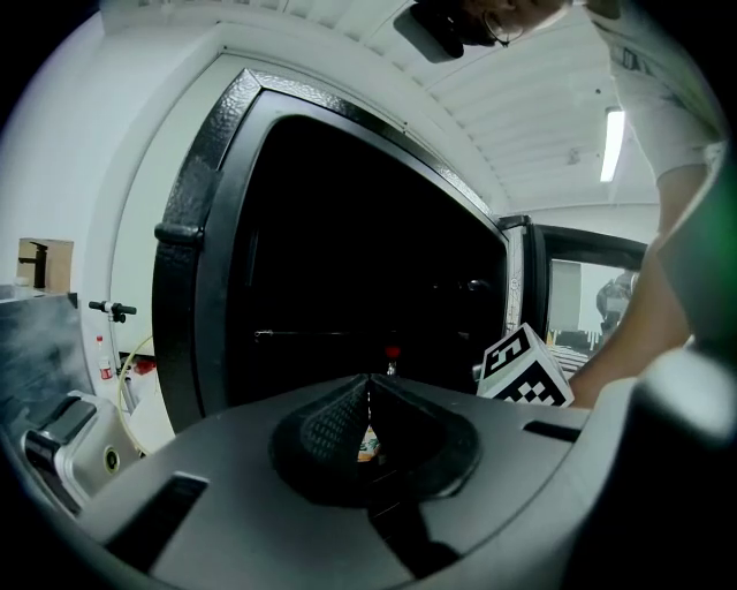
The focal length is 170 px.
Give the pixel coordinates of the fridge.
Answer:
(347, 232)

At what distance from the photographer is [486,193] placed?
1.949 meters

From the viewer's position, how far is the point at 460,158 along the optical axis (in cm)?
147.6

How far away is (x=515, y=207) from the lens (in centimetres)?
228.5

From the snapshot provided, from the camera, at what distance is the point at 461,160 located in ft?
4.925

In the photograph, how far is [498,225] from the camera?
0.208 meters

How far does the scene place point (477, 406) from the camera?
2.39 inches

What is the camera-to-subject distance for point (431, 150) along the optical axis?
1.439 meters
